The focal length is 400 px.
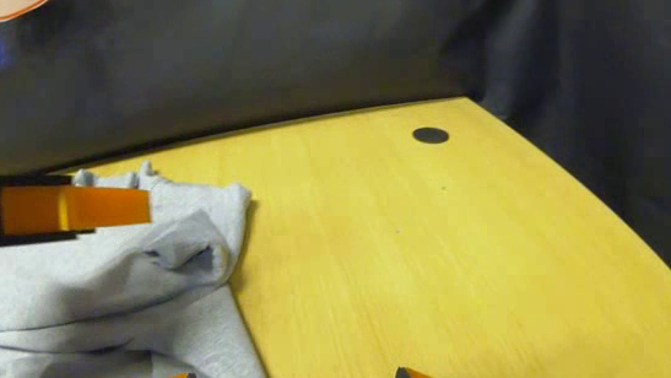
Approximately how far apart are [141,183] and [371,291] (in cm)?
33.6

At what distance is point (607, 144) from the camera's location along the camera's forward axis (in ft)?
2.293

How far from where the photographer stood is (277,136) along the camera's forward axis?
0.602m

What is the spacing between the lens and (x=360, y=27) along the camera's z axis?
1.914ft

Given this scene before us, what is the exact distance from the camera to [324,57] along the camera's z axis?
0.594m

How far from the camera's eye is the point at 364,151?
54.1 centimetres

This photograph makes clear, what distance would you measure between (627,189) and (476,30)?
1.592 feet

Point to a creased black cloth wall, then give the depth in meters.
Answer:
[266,22], 0.541 meters

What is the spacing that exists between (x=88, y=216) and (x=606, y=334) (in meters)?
0.398

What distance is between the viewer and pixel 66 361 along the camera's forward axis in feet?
0.789

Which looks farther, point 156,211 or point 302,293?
point 156,211

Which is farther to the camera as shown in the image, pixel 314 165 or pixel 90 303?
pixel 314 165

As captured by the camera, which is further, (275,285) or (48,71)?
(48,71)

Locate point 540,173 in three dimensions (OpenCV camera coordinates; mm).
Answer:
(271, -27, 471)

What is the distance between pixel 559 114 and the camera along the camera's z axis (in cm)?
80.0

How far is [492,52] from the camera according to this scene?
2.265ft

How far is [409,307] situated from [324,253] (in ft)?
0.341

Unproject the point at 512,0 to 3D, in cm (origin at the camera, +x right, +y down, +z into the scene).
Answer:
(35.9, -42.5, 64.4)
